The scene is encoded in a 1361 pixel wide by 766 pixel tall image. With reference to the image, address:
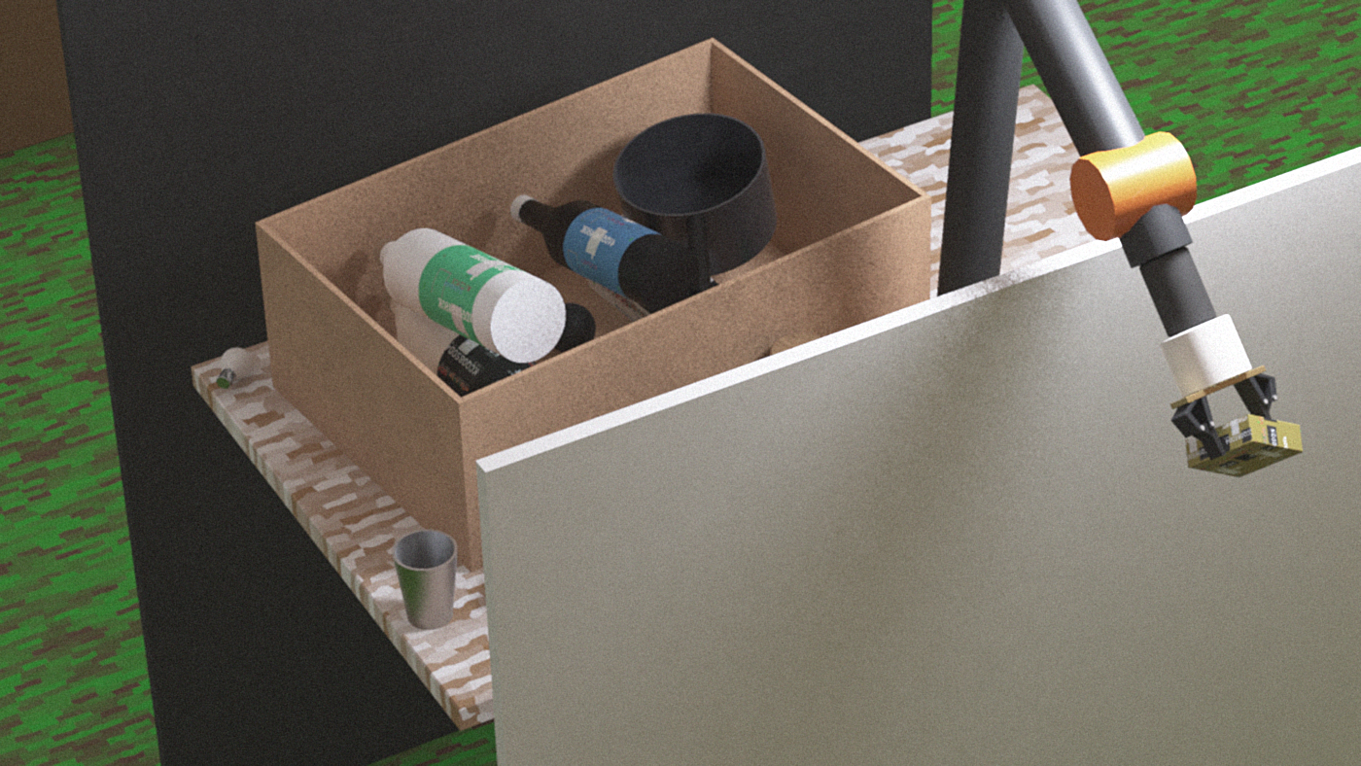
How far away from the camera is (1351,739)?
467.4cm

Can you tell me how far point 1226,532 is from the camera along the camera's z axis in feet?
14.347

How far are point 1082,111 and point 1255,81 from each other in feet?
9.203

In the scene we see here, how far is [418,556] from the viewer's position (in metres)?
4.236

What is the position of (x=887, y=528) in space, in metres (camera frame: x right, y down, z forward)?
(0.204, 0.144, 4.111)

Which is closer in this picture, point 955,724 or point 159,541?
point 955,724

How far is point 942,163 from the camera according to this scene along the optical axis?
4.881m

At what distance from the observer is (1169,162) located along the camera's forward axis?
3890mm

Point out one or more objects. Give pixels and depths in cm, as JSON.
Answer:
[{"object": "bulb", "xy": [233, 366], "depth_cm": 455.6}, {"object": "pot", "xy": [700, 189], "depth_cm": 467.3}]

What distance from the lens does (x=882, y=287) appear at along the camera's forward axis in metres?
4.464

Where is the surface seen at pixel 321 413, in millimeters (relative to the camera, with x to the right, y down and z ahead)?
(-387, 33, 4480)

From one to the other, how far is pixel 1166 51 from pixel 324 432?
2606 mm

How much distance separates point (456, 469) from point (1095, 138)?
30.17 inches

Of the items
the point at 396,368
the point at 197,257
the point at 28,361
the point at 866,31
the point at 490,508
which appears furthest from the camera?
the point at 28,361

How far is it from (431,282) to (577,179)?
0.387m

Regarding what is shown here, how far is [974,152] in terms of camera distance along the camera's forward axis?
164.81 inches

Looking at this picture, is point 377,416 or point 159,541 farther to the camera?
point 159,541

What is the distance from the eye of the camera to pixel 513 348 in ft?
13.973
